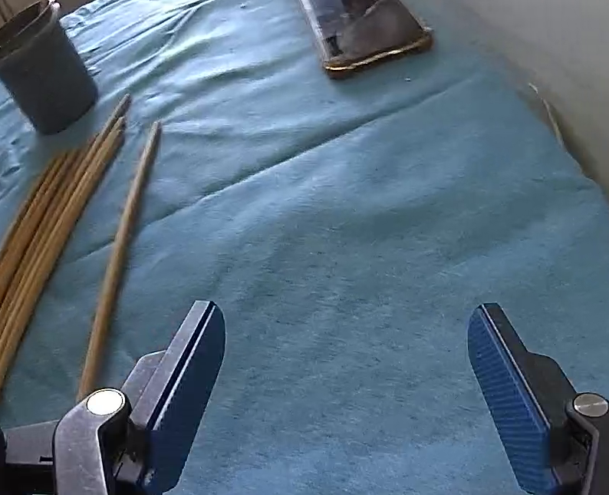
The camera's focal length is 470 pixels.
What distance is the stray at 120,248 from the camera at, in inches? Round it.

11 inches

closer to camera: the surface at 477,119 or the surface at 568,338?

The surface at 568,338

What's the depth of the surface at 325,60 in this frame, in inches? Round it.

12 inches

